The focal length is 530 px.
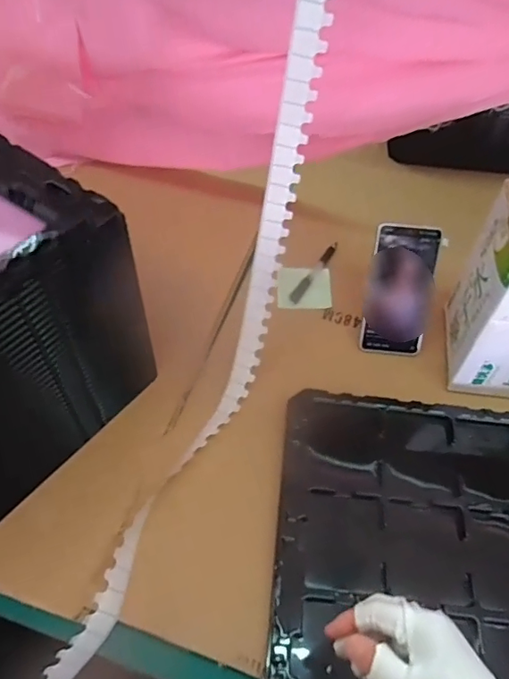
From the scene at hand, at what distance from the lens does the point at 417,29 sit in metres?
0.592

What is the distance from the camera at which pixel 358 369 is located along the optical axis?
0.658 metres

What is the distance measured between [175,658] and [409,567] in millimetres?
239

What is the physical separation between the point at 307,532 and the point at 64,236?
36.9cm

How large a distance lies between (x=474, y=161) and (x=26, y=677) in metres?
1.092

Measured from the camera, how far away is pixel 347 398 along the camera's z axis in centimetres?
62.1

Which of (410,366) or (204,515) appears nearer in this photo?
(204,515)

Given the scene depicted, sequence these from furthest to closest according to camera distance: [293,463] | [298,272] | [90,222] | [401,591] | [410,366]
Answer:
[298,272] > [410,366] > [293,463] > [401,591] > [90,222]

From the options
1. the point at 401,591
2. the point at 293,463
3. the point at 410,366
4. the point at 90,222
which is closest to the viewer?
the point at 90,222

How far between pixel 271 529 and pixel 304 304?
1.041 ft

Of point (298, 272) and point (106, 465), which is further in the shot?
point (298, 272)

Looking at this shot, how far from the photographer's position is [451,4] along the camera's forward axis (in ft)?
1.844

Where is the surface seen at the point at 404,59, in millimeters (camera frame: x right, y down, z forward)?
(177, -330, 624)

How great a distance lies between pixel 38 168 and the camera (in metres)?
0.490

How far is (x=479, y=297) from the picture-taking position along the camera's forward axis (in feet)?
1.942

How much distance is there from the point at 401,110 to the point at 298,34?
309 millimetres

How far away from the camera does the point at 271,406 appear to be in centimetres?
62.6

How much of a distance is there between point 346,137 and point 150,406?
44.8 centimetres

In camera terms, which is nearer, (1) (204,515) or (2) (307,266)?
(1) (204,515)

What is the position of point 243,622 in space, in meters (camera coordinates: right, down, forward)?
(-0.011, 0.271, 0.508)

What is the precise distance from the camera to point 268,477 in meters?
0.578

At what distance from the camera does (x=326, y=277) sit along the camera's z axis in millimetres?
769

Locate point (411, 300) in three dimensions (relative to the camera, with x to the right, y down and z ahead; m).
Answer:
(0.198, -0.049, 0.666)
